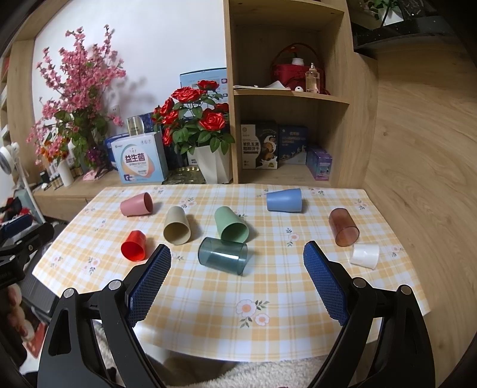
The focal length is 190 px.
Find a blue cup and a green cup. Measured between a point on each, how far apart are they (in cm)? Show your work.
Blue cup: at (287, 201), depth ≈ 52.3 cm
Green cup: at (234, 232), depth ≈ 47.8 cm
Gap across the image ≈ 17.3 cm
Depth gap = 52.3 − 47.8 = 4.5 cm
Total distance = √(gap across the image² + depth gap²) = √(17.3² + 4.5²) = 17.9 cm
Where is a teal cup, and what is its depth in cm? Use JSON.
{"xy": [227, 256], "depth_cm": 35.0}
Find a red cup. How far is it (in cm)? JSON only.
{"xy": [133, 248], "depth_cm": 42.1}
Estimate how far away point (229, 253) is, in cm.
35.2
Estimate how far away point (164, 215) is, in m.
0.572
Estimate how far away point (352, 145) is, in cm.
56.9
